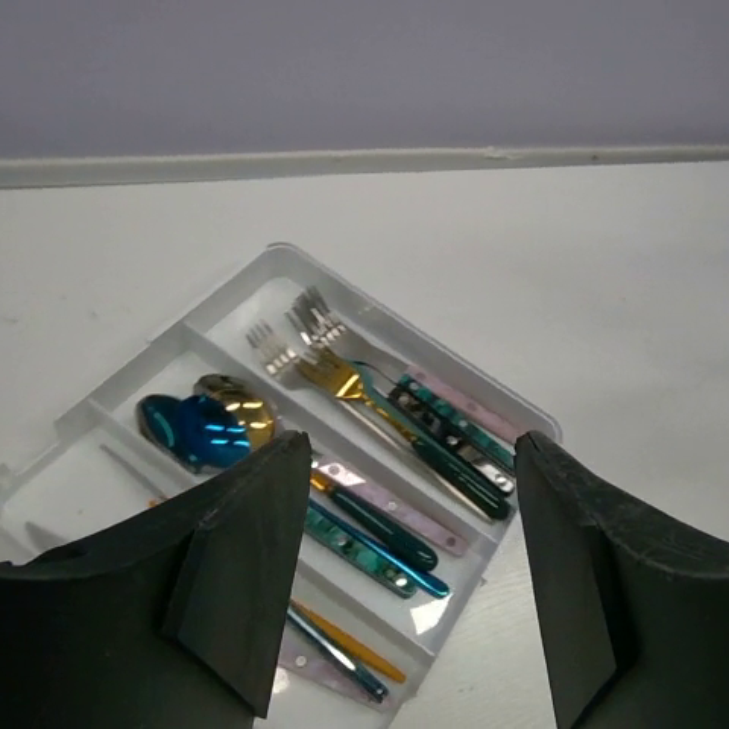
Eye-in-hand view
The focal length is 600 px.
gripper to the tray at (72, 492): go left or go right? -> Left.
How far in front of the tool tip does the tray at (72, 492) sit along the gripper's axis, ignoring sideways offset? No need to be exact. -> Roughly 0.09 meters.
